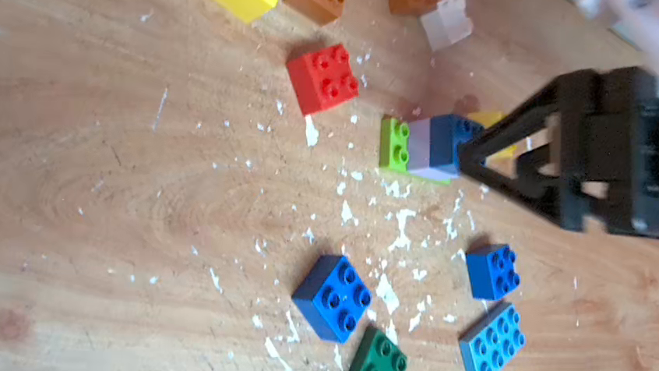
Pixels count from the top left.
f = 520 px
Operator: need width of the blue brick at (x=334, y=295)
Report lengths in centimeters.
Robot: 3.8
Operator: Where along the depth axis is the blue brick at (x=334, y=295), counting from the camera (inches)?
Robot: 11.2
